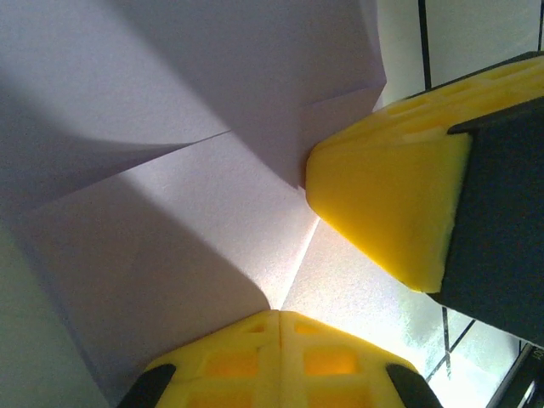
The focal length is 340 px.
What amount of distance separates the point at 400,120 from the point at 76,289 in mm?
79

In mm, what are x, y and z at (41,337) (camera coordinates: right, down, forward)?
(-42, 24, 61)

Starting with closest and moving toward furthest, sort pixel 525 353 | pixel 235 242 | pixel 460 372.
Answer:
pixel 235 242 < pixel 460 372 < pixel 525 353

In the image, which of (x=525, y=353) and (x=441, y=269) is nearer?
(x=441, y=269)

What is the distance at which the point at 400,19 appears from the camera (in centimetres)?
10.1

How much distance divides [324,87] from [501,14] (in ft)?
0.343

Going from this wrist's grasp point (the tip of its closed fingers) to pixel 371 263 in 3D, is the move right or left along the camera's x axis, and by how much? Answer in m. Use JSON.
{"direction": "right", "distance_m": 0.034}

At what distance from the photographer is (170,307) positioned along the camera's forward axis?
0.075 m

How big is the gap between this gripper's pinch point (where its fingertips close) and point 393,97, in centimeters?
7.9

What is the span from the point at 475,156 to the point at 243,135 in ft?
0.152

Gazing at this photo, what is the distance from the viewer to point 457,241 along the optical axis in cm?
6.3

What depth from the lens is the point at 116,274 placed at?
0.218ft

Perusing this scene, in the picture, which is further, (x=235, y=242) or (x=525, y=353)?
(x=525, y=353)

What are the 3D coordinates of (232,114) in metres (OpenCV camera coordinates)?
(-0.008, -0.020, 0.074)

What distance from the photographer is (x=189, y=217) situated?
0.240ft

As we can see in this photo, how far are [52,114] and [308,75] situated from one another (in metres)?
0.057

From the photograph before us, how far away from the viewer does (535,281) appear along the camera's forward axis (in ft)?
0.198

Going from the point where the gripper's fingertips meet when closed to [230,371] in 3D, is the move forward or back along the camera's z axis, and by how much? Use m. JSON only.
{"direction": "back", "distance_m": 0.020}

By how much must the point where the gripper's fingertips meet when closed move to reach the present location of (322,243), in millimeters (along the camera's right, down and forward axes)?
(14, -23, 6)

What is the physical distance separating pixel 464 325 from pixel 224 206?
169 millimetres

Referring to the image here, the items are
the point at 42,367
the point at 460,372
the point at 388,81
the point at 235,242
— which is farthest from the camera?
the point at 460,372

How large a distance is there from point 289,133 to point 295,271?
3.9 centimetres

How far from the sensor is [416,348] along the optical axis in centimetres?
15.2

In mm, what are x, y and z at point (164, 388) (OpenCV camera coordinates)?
(-18, 31, 58)

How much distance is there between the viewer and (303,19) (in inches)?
3.15

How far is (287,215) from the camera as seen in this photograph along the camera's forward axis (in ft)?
0.295

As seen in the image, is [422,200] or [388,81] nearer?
[422,200]
